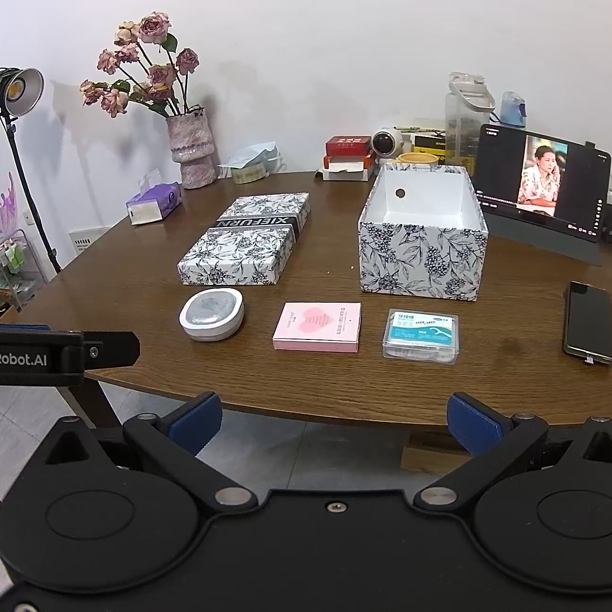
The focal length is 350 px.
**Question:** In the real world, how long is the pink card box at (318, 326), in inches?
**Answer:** Probably 3.7 in.

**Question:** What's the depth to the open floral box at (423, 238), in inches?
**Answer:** Around 15.5 in.

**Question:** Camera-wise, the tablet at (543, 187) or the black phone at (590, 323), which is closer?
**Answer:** The black phone is closer.

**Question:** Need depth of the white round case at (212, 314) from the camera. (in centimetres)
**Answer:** The white round case at (212, 314) sits about 40.0 cm away.

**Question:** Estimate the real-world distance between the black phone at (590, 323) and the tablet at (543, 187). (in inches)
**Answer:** It's about 13.6 in.

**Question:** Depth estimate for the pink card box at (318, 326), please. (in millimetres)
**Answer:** The pink card box at (318, 326) sits about 392 mm away.

